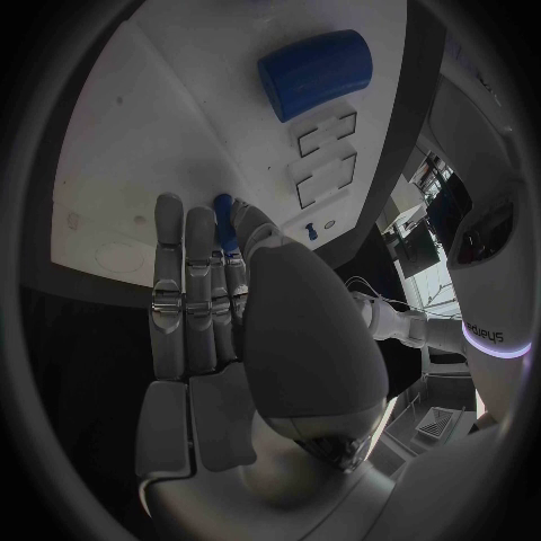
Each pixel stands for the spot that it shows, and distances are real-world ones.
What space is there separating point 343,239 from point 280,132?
1.124 feet

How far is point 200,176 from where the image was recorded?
9.5cm

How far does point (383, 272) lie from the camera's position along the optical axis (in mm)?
1183

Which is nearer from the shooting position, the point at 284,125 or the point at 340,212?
the point at 284,125

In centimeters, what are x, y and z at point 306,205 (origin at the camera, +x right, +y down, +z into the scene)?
(4.3, -5.7, 16.0)

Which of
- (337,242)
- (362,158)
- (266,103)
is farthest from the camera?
(337,242)

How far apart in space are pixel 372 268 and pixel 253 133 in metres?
1.50

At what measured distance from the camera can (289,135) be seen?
0.343 ft

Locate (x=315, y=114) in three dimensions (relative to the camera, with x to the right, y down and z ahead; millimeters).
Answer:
(37, -98, 92)

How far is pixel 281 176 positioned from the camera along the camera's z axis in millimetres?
140

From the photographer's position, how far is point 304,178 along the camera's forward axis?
0.13 meters

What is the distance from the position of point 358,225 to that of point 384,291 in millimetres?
1200

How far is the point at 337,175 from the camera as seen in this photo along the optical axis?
13.5 cm

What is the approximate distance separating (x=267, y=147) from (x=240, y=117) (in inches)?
1.29

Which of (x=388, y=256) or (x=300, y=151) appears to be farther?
(x=388, y=256)

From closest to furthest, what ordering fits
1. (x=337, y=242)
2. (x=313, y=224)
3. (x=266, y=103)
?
(x=266, y=103)
(x=313, y=224)
(x=337, y=242)

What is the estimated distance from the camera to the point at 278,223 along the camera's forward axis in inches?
8.10

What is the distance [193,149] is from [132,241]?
0.369 feet

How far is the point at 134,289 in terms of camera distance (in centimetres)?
19.3

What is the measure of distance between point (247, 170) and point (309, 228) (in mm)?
133

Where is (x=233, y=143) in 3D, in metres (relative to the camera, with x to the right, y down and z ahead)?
(-0.025, -0.075, 0.096)

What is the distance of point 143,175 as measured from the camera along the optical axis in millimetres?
72

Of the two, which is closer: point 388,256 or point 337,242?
point 337,242
